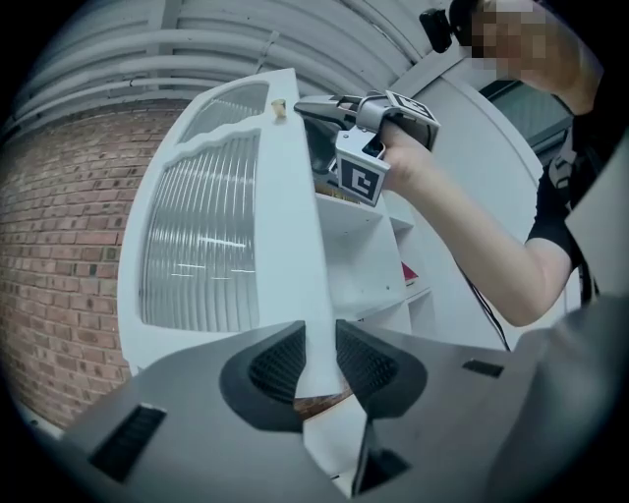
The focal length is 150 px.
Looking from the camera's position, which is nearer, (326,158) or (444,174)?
(444,174)

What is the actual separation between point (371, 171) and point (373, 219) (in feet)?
1.548

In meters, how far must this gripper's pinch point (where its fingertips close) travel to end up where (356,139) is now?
0.162

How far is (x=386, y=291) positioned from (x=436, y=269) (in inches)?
13.24

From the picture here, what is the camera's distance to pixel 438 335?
1.763 ft

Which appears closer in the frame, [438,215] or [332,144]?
[438,215]

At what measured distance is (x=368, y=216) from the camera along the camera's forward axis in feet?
1.719

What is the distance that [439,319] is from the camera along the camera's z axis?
552 mm

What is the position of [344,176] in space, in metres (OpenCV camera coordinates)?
(0.029, -0.079, 0.148)

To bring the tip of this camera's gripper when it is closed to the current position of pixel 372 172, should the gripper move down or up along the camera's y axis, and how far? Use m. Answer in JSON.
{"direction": "up", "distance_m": 0.123}

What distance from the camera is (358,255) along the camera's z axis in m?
0.638

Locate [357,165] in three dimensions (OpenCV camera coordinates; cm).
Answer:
(3.7, -7.8, 12.4)

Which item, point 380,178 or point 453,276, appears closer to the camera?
point 380,178

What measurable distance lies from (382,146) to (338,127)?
0.073 m

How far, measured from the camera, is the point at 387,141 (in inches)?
5.10

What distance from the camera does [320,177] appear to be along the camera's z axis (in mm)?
190

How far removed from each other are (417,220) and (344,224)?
18.14 inches

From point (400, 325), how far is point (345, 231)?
0.441m

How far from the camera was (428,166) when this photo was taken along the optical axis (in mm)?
116

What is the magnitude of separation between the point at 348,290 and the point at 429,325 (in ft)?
1.514

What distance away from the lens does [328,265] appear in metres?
0.618

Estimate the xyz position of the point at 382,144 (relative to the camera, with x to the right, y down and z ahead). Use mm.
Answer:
(67, -108, 126)

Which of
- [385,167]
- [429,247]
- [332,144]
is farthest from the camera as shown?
[429,247]

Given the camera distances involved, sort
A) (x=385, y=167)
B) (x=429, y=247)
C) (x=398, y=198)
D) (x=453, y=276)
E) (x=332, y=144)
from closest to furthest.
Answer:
(x=385, y=167) < (x=332, y=144) < (x=453, y=276) < (x=429, y=247) < (x=398, y=198)

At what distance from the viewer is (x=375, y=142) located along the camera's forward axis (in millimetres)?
126

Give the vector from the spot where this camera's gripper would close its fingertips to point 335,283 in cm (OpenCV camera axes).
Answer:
(6.9, 8.7, 49.8)
